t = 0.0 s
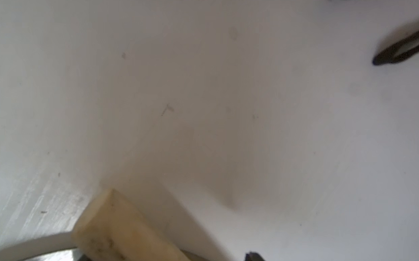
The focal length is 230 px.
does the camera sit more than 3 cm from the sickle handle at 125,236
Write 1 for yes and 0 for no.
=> 1
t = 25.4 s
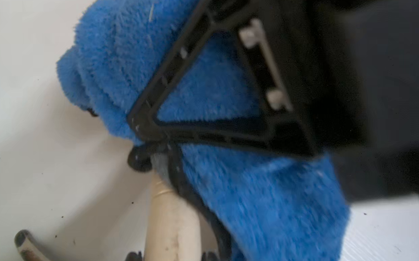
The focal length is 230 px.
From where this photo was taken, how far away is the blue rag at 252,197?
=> Looks like 9.9 cm.
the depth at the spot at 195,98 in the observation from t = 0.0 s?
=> Roughly 10.3 cm.
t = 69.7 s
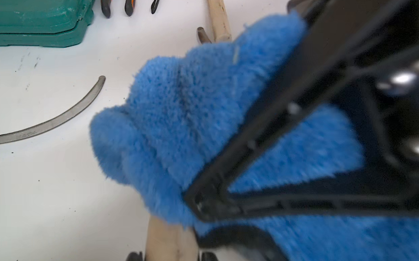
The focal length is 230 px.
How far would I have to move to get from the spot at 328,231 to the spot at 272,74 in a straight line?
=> My estimate is 5.9 cm.
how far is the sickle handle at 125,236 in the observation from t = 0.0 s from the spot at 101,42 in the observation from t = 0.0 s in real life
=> approx 7.2 cm
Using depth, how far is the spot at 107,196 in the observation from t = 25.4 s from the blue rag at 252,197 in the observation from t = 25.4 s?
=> Roughly 11.8 cm in a straight line.
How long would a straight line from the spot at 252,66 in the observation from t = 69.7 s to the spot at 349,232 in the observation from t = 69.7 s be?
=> They're about 6.8 cm apart.
